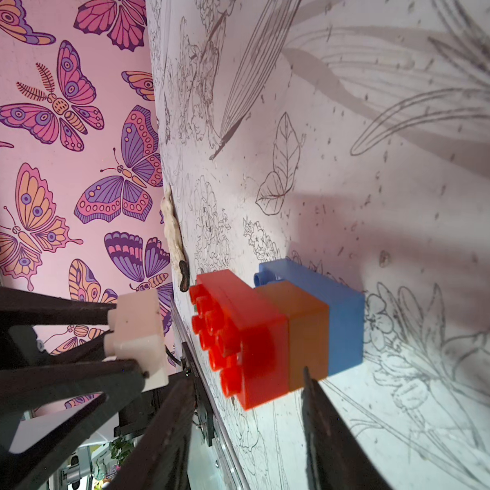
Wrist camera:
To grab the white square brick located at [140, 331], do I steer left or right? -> Left
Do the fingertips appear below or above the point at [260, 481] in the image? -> Above
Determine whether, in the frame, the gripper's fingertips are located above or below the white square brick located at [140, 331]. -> Below
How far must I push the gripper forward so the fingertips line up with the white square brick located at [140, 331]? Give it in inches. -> Approximately 1.2 inches
